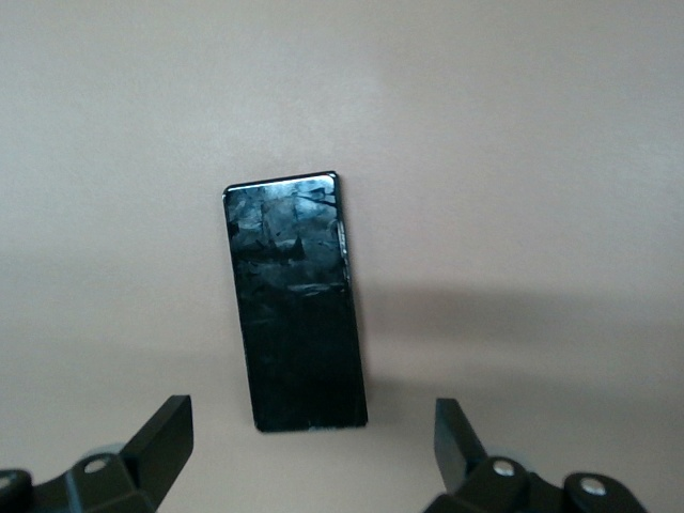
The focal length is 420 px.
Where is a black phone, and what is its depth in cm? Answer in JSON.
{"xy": [285, 223], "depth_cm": 24.9}
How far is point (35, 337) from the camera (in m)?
0.28
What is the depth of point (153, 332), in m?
0.27
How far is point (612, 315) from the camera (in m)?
0.25
